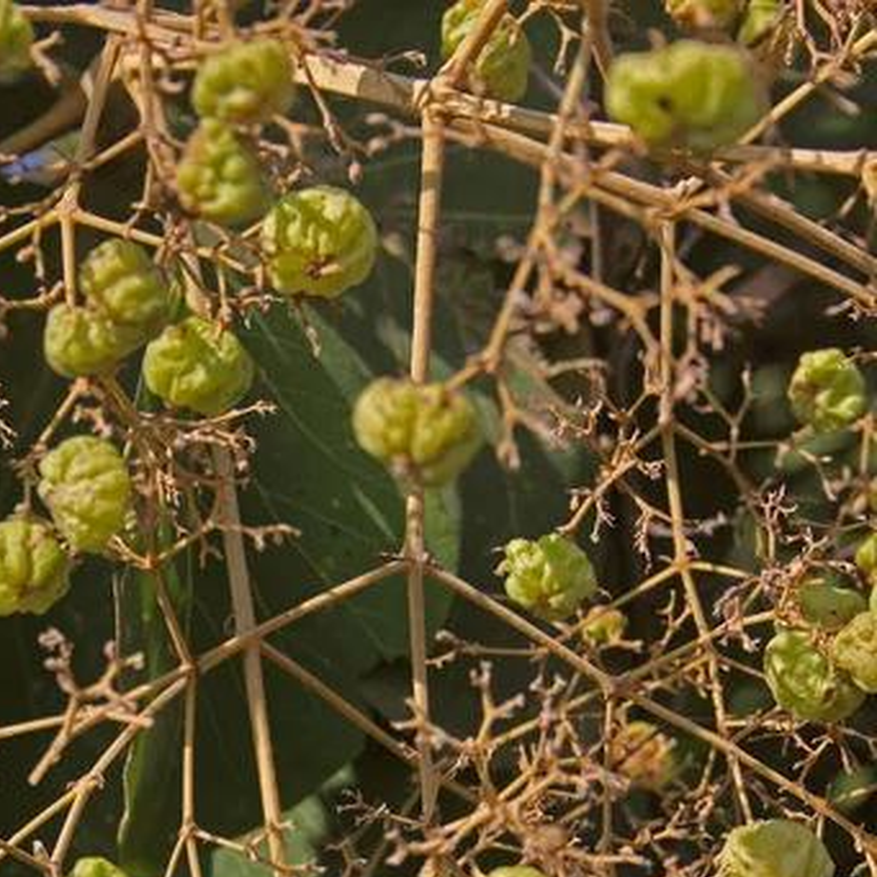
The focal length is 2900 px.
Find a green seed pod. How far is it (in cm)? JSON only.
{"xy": [685, 96], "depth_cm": 21.7}
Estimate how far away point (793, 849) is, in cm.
25.6
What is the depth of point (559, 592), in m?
0.27
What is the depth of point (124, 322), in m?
0.24
